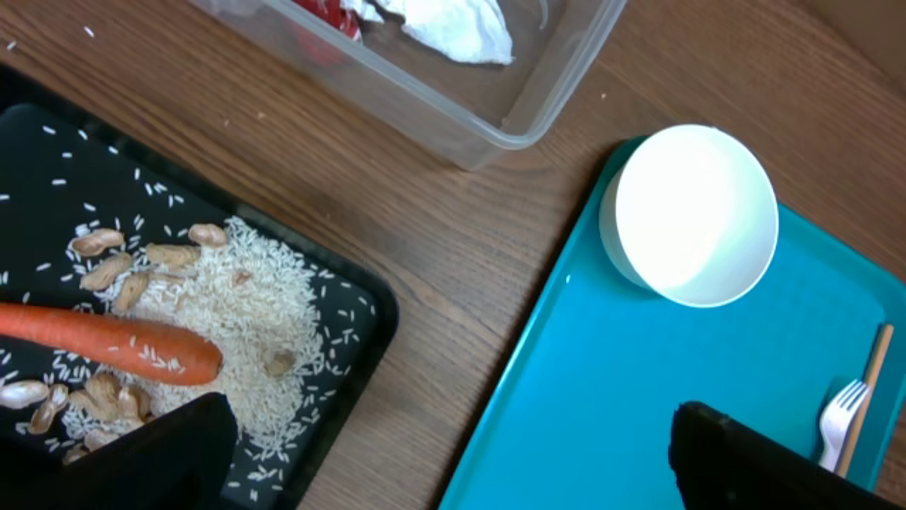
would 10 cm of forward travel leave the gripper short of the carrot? Yes.
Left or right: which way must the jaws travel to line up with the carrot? Left, no doubt.
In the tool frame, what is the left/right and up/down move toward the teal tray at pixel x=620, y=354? In the end effector's frame, pointing the fingers straight at the teal tray at pixel x=620, y=354 calls for a shift of 12.0 cm to the right and 13.8 cm down.
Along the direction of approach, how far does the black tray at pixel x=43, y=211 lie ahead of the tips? Around 17.9 cm to go.
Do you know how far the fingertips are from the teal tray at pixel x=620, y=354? It measures 26.9 cm.
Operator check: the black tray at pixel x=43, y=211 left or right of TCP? From what I can see, left.
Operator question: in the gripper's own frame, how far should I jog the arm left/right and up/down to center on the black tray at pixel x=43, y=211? You'd move 24.1 cm to the left and 2.1 cm down.
